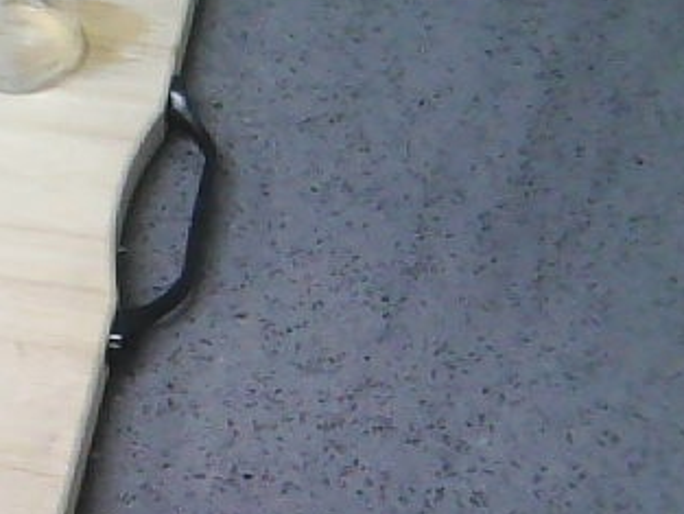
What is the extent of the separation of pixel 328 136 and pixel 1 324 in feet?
0.454

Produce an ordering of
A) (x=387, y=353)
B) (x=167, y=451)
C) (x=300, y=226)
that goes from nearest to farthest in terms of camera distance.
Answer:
1. (x=167, y=451)
2. (x=387, y=353)
3. (x=300, y=226)

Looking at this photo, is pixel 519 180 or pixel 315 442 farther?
pixel 519 180

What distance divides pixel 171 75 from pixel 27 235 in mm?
83

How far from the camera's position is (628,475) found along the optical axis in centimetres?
32.0

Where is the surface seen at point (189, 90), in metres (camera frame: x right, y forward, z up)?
(-0.056, 0.390, 0.060)

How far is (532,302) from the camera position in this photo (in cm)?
35.2

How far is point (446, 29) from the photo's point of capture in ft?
1.382

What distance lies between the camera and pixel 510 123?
1.298 feet

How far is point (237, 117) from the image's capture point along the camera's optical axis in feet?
1.262

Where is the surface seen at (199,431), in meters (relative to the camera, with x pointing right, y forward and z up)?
(-0.042, 0.311, -0.051)

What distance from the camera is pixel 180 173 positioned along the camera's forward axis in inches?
14.42

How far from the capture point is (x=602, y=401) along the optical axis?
0.334 m

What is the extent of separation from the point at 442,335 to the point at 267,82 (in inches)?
4.72

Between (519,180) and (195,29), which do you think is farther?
(195,29)

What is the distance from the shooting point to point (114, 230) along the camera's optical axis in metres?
0.329

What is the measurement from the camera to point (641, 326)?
13.81 inches

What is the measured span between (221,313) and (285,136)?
0.078 meters

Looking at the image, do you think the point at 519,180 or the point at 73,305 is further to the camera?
the point at 519,180

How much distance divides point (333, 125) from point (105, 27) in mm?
88

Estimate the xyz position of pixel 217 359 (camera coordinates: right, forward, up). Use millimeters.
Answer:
(-38, 326, -31)

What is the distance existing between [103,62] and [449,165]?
125 mm

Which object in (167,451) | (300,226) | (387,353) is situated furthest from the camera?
(300,226)
